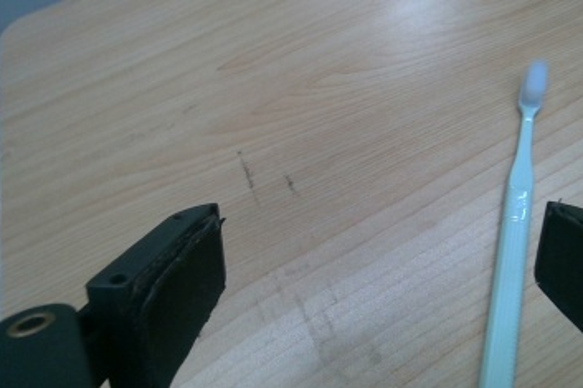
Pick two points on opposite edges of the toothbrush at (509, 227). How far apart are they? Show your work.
Actual span ≈ 1.3 cm
Opposite edges: (499, 226), (528, 229)
Span in the image = √((528 - 499)² + (229 - 226)²) = 29 px
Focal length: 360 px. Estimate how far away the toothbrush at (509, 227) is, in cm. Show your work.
Distance = focal length × actual span / span in the image = 360 × 1.3 / 29 = 16.1 cm
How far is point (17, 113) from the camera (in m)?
0.270
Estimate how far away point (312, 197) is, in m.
0.199
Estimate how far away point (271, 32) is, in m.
0.273
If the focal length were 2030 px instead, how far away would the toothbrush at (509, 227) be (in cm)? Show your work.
Distance = focal length × actual span / span in the image = 2030 × 1.3 / 29 = 91.0 cm
